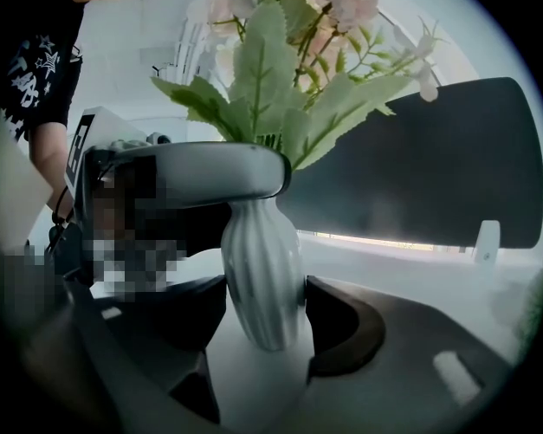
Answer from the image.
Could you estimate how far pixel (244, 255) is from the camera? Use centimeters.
6.8
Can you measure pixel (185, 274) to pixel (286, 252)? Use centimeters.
25.4
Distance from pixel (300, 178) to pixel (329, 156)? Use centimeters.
9.6
